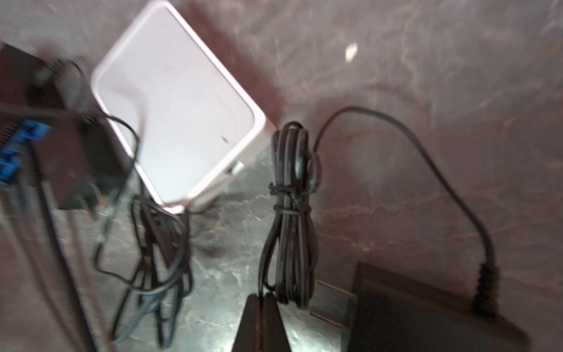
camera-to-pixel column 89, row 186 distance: 13.4 cm
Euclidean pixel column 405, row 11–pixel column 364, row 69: 3.2 cm
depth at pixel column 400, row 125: 11.9 cm
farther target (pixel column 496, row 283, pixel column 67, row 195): pixel column 67, row 195
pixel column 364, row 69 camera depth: 12.5 cm
